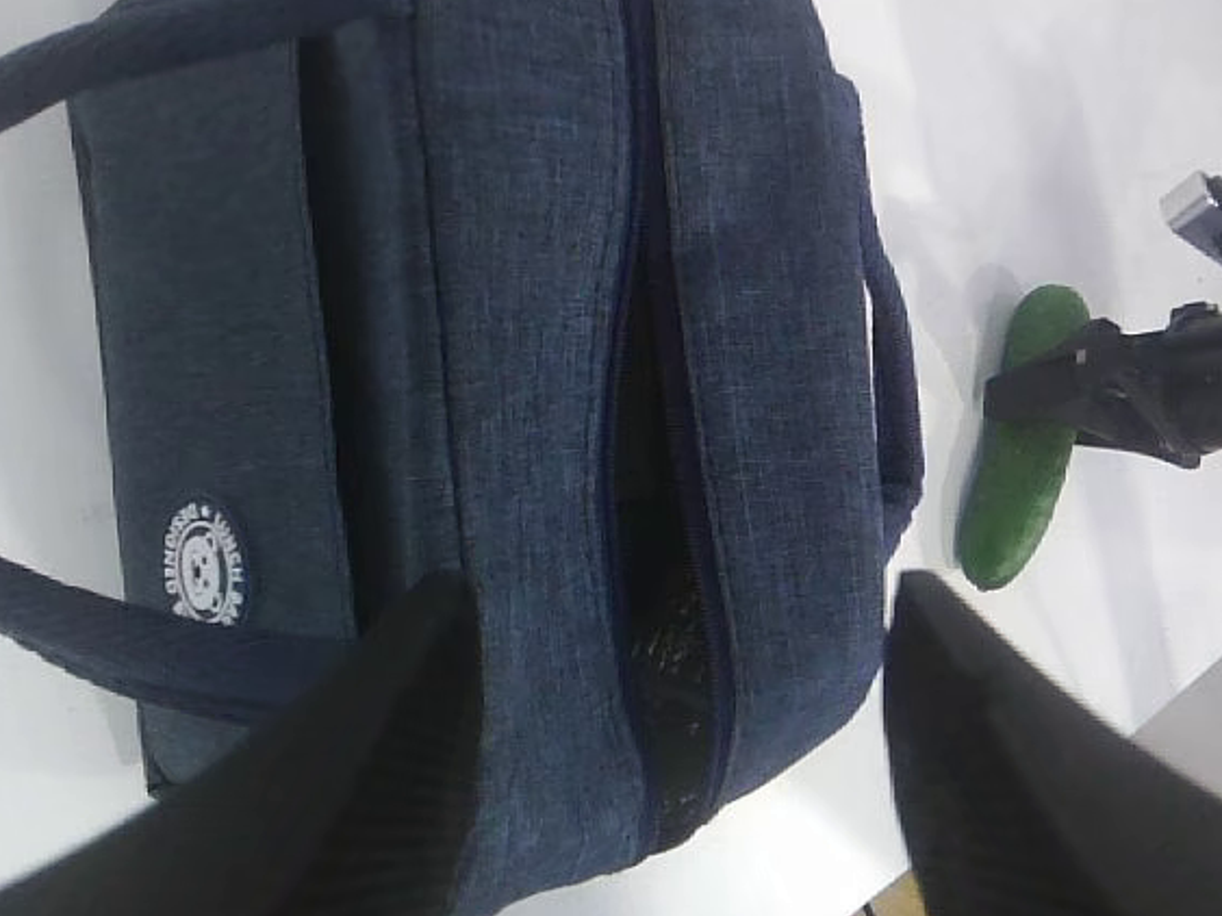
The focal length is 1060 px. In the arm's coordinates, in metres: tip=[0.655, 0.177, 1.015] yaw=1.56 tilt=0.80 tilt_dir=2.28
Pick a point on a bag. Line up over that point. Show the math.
Bag: at (485, 244)
Going straight down, the gripper lands at: (153, 549)
Error right in the image ≈ 0.007 m
Error up in the image ≈ 0.060 m
Image right, in the arm's axes = (cos(yaw), sin(yaw)) = (cos(1.56), sin(1.56)) = (0.011, 1.000)
Image up, in the arm's axes = (-sin(yaw), cos(yaw)) = (-1.000, 0.011)
Move = error right × image right + error up × image up = 0.007 × (0.011, 1.000) + 0.060 × (-1.000, 0.011) = (-0.060, 0.008) m
Target = tip + move = (0.655, 0.177) + (-0.060, 0.008) = (0.595, 0.185) m
Distance to move = √((-0.060)² + 0.008²) = 0.061 m
Already lined up (within 0.02 m)? 0.061 ≥ 0.02, so no
